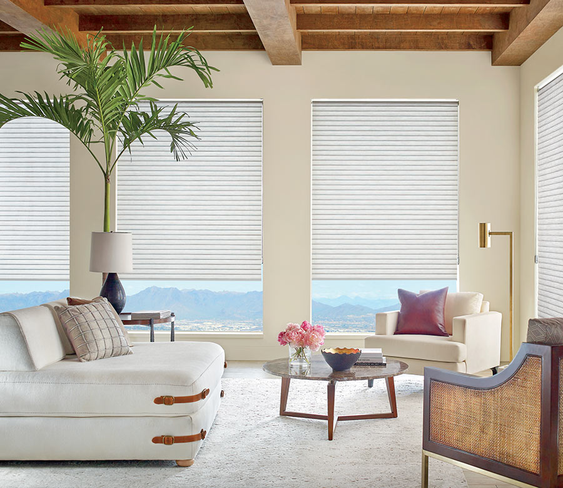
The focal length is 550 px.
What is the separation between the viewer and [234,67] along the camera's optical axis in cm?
565

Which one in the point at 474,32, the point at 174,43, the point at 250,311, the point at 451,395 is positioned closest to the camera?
the point at 451,395

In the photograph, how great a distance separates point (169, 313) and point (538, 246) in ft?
11.2

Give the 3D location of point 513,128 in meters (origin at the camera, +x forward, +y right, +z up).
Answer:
(5.55, 2.33, 1.16)

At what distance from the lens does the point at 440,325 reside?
464 cm

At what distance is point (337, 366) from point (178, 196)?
3059mm

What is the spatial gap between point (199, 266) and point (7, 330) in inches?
116

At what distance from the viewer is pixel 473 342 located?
427 cm

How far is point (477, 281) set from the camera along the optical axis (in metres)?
5.57

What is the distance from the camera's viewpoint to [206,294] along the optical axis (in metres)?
12.1

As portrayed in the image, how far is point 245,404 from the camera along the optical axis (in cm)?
396

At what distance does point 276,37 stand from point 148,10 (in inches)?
49.6

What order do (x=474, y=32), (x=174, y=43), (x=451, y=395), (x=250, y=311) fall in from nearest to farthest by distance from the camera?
(x=451, y=395), (x=174, y=43), (x=474, y=32), (x=250, y=311)

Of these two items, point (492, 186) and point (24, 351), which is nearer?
point (24, 351)

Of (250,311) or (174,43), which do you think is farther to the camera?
(250,311)

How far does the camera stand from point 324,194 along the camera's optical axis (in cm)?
575

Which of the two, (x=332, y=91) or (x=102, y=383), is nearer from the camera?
(x=102, y=383)

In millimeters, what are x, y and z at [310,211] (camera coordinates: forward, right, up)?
(5629, 297, 329)

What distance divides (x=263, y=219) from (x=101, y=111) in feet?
6.35

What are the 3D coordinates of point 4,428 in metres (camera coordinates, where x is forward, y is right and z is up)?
(2.78, -1.40, -0.93)

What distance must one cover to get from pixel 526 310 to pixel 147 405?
3.99 metres

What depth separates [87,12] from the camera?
5234mm

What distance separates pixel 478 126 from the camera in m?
5.58
